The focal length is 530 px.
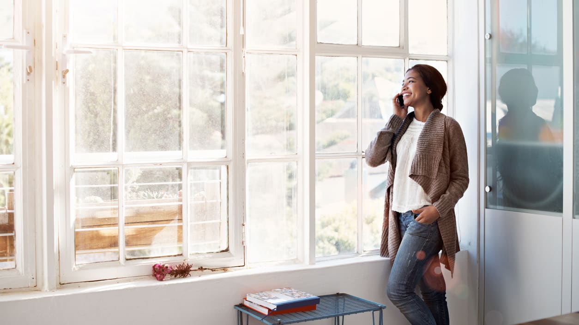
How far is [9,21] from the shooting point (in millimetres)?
2428

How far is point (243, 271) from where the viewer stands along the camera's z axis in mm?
2816

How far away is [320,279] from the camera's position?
297 centimetres

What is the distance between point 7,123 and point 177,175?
2.68ft

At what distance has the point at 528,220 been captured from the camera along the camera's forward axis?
304 cm

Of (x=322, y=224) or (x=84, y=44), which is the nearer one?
(x=84, y=44)

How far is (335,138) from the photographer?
317 centimetres

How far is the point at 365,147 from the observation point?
3254 millimetres

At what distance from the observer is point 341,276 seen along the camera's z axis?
3.04 meters

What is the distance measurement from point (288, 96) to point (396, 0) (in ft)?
3.24

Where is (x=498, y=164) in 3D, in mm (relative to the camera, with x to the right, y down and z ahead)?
(1270, 11, 3230)

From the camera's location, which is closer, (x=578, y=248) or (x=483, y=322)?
(x=578, y=248)

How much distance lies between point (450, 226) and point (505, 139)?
0.71 metres

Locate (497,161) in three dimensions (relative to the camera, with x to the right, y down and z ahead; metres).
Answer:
(1.27, -0.01, 3.23)

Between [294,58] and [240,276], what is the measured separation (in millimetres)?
1248

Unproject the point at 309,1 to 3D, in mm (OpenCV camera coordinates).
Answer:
(111, -893, 2938)

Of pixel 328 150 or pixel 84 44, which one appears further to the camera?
pixel 328 150

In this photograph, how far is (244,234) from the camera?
288cm

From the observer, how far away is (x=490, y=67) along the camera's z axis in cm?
326

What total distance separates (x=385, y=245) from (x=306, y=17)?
139 centimetres

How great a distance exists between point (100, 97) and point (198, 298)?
1.11 m
